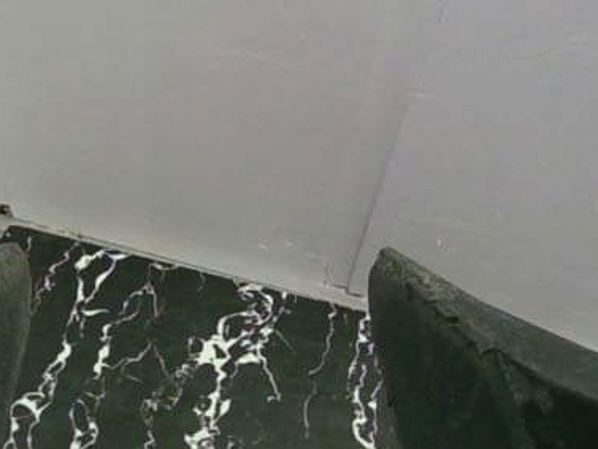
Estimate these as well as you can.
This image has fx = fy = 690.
[request] As seen in the photo, which lies farther from the camera: pixel x=454, y=143 or pixel x=465, y=280? Reply in plain English.
[reply] pixel x=465, y=280
[request] What's the camera's distance to pixel x=370, y=194 (mm)? Roughly is fine. Reply in plain English.
[reply] 606mm, roughly.
[request] How far off is pixel x=471, y=284 from whoever took this picture (mm)? Roughly is fine. Reply in plain English.
[reply] It's about 655mm away.
[request] Out of pixel x=203, y=437 and pixel x=310, y=283, which is closer in? Reply in plain English.
[reply] Pixel x=203, y=437.
[request] For the log: distance between pixel x=95, y=429 and pixel x=203, y=437 (mm)? Roughly is fine. Reply in plain English.
[reply] It comes to 86mm.
[request] Using depth, how far is pixel x=370, y=194 from pixel x=465, y=280 (mm)? Roughly is fine. Reply in plain English.
[reply] That's roughly 125mm.
[request] What distance is pixel x=95, y=429 from the camera at (mm)? Roughly is fine. Reply in plain English.
[reply] Estimated at 536mm.
